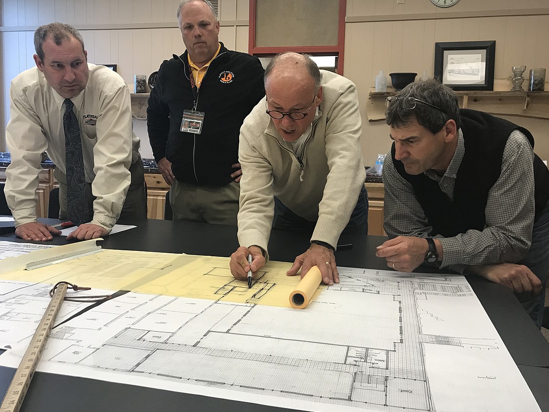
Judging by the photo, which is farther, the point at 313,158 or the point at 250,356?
the point at 313,158

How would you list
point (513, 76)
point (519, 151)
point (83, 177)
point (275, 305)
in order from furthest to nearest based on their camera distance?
point (513, 76) → point (83, 177) → point (519, 151) → point (275, 305)

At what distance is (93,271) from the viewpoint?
4.08 feet

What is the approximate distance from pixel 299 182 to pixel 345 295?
0.66m

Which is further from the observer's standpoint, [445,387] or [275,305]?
[275,305]

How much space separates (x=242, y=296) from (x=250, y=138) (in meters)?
0.64

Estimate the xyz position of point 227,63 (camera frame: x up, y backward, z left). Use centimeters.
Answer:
(71, -229, 23)

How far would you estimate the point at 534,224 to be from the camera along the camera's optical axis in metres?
1.45

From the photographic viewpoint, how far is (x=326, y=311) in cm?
97

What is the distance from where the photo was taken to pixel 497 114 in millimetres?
4026

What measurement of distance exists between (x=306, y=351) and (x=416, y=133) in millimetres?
791

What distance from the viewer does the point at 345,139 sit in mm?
1483

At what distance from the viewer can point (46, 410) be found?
596 millimetres

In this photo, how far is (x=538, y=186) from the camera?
1.42m

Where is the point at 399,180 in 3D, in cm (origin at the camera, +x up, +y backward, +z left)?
(8, -150, -41)

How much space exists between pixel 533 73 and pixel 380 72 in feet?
4.08

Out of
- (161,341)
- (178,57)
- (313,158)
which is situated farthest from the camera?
(178,57)

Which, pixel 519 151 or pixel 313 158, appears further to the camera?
pixel 313 158

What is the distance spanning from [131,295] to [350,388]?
588 millimetres

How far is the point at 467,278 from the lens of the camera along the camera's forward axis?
48.8 inches

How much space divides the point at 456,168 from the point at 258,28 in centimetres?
349

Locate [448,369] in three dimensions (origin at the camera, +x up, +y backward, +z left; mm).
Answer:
(-253, -711, -269)

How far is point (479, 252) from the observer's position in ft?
4.20
